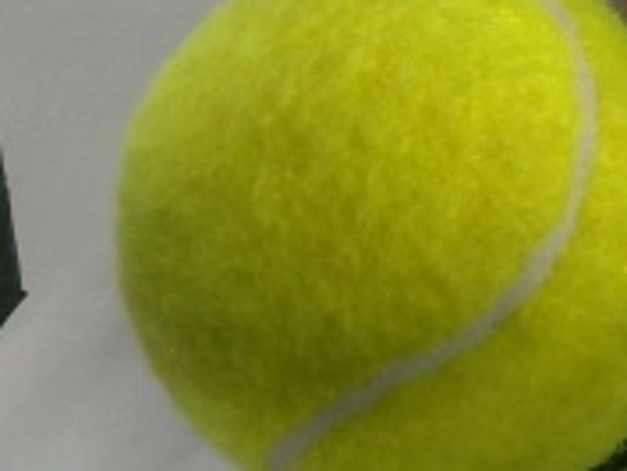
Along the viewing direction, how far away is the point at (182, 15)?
176 millimetres.
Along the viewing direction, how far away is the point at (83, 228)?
176 millimetres.
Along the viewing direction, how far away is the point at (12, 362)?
175 millimetres.
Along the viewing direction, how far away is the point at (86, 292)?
179 millimetres.
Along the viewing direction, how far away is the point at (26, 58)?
165 millimetres.
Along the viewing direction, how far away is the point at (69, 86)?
169 millimetres.
